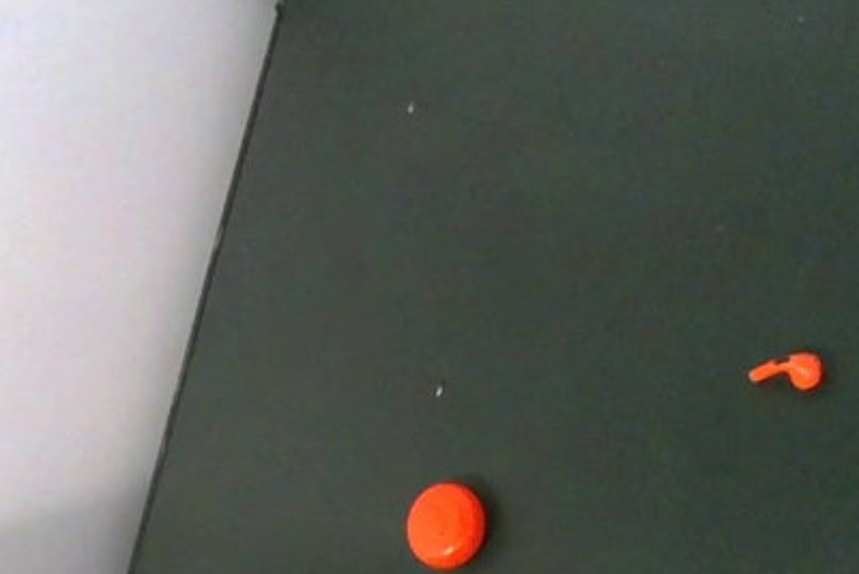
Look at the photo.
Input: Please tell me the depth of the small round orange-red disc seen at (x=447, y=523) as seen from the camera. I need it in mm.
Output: Roughly 529 mm.
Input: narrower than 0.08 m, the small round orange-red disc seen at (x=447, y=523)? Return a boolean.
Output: True
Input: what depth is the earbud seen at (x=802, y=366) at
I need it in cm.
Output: Depth: 42.5 cm.
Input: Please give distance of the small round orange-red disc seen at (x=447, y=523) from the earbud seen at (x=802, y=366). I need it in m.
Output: Estimated: 0.199 m.
